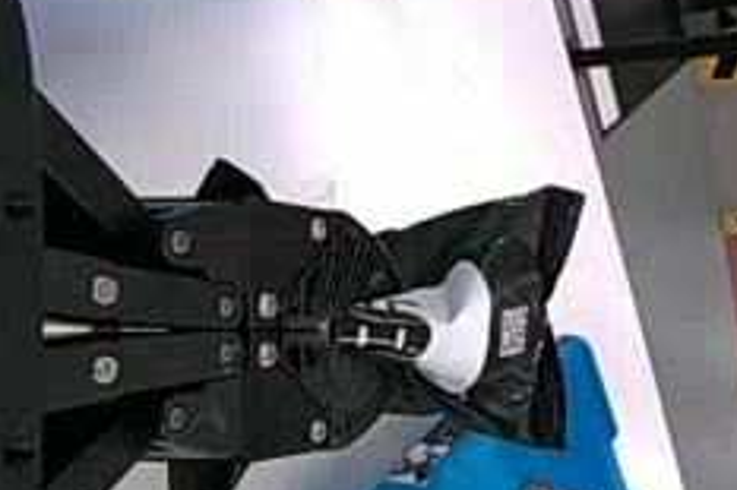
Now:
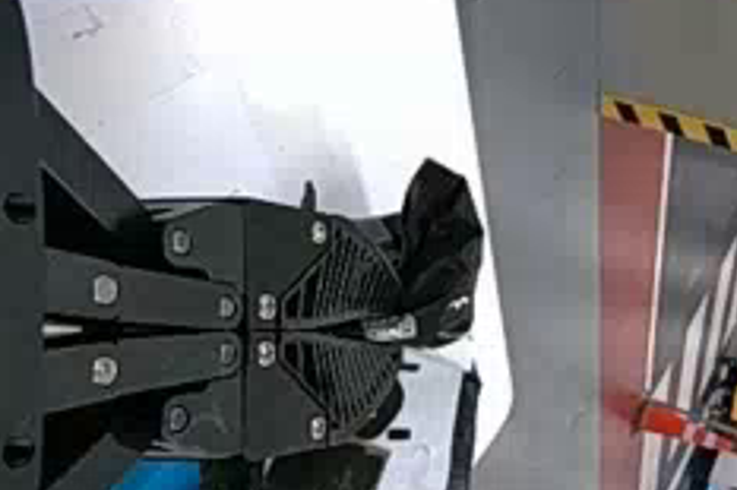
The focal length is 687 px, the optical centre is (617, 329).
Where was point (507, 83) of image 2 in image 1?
[634, 219]
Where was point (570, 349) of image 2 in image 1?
[732, 468]
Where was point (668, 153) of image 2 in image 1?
out of view
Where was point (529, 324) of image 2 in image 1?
[687, 446]
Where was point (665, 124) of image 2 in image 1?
out of view
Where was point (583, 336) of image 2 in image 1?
out of view
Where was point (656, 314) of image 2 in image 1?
out of view
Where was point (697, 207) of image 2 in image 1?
out of view
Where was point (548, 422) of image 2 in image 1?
out of view
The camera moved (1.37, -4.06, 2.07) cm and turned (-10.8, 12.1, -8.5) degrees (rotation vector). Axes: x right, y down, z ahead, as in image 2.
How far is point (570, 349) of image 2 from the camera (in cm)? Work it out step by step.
In image 1: (732, 468)
Lens distortion: small
With the camera's turn undone = (732, 468) rotated by (10.8, -12.1, 8.5) degrees = (573, 340)
Parallax in y = 340 - 349 = -9 px, too small to triangulate
Estimated depth ≈ 340.9 cm
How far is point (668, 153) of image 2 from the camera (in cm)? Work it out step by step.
In image 1: out of view, so can't triangulate
Estimated depth ≈ 384.3 cm
